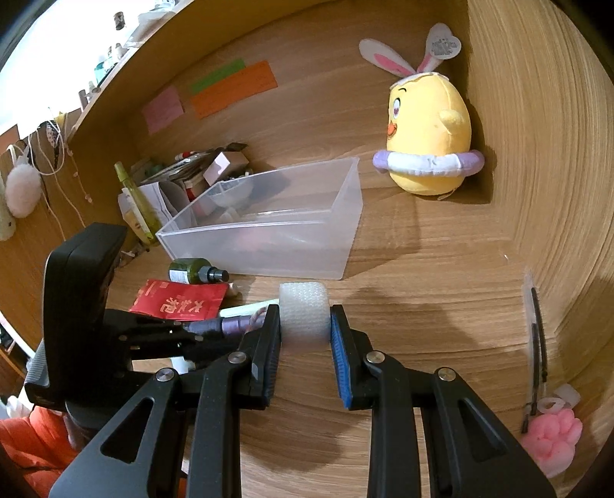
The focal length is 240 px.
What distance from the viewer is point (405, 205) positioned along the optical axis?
0.305m

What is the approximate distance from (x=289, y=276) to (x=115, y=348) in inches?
7.33

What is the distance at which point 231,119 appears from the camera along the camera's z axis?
0.429m

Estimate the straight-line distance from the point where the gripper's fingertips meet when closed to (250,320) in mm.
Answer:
80

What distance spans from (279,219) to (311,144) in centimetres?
17.4

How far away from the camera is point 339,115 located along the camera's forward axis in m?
0.374

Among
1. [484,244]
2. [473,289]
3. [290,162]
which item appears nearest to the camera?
[473,289]

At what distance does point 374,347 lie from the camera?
16.3cm

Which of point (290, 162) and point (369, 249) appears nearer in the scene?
point (369, 249)

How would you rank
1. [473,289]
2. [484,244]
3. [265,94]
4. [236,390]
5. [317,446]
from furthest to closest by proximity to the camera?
1. [265,94]
2. [484,244]
3. [473,289]
4. [317,446]
5. [236,390]

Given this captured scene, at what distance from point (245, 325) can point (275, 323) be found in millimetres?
102

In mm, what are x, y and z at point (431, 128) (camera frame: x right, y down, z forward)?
(149, -146, 216)

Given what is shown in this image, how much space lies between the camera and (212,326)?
19.5 cm

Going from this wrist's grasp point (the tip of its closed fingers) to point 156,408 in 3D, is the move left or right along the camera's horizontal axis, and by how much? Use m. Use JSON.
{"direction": "left", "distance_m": 0.043}

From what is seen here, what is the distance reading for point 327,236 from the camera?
199 millimetres

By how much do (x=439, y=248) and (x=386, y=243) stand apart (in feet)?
0.201

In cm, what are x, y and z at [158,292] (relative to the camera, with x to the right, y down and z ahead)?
(-17.5, 4.7, 24.6)

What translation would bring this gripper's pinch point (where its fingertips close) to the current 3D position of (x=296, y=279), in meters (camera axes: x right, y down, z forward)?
(-0.008, -0.009, 0.123)

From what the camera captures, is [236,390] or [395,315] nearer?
[236,390]

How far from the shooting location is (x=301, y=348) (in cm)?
11.0

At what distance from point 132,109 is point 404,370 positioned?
0.774 m

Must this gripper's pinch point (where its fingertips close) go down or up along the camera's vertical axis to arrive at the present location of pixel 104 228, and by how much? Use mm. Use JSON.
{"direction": "up", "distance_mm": 51}

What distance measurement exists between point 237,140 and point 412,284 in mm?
449

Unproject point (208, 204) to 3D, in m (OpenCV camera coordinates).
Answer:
(-0.162, -0.086, 0.379)

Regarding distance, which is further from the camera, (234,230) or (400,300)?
(234,230)

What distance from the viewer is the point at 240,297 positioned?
0.840 feet

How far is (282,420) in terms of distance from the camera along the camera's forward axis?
13.6 centimetres
